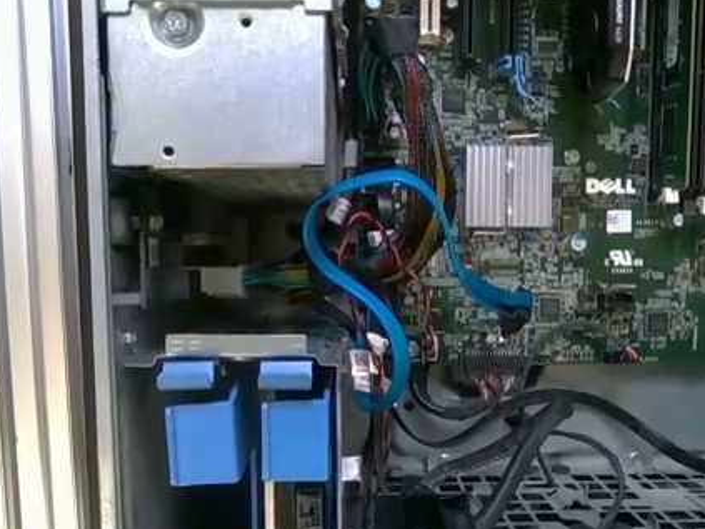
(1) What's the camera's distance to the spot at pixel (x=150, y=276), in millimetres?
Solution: 221 mm
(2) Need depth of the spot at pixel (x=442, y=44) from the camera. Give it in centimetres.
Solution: 33.8 cm
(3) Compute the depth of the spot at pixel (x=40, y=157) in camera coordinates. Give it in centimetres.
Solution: 36.0 cm
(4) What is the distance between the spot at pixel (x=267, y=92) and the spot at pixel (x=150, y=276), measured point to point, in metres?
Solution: 0.073 m
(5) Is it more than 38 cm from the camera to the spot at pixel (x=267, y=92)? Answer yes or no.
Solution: no
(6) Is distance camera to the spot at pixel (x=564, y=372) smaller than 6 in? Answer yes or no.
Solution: no
